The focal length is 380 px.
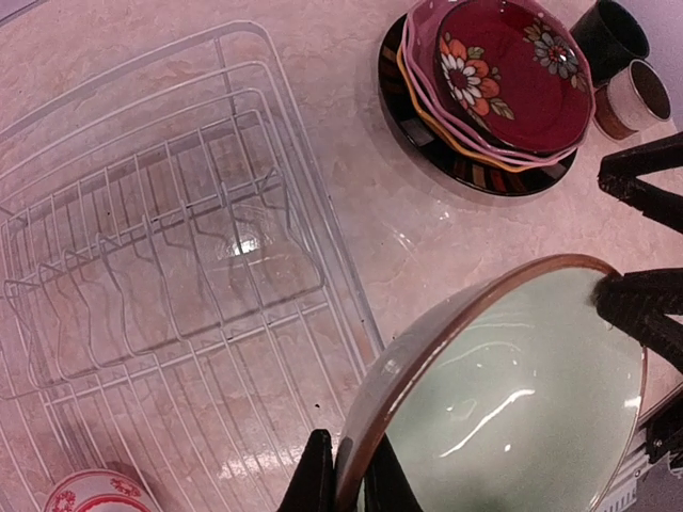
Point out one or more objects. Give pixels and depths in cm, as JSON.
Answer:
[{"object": "pale-green ceramic bowl", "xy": [512, 394], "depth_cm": 12.4}, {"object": "dark red floral bowl", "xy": [512, 75], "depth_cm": 28.6}]

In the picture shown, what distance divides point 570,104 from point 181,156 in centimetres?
35.5

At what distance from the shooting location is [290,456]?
287mm

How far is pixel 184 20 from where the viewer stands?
12.56 inches

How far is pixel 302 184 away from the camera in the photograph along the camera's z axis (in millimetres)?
314

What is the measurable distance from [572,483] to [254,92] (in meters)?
0.364

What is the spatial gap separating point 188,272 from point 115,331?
86 millimetres

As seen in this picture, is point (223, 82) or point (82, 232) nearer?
point (82, 232)

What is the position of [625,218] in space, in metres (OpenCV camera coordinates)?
(0.333, -0.045, 0.356)

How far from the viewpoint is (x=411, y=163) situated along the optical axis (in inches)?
12.89

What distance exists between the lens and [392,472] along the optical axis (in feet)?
0.232

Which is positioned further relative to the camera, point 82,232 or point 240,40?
point 240,40

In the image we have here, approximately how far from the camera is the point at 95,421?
26.7cm

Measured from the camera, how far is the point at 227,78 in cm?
31.7

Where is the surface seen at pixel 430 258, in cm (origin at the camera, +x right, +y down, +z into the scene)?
(7.6, 0.2, 32.0)

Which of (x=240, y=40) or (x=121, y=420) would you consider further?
(x=240, y=40)

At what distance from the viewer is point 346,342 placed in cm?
30.3

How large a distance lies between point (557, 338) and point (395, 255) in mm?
205
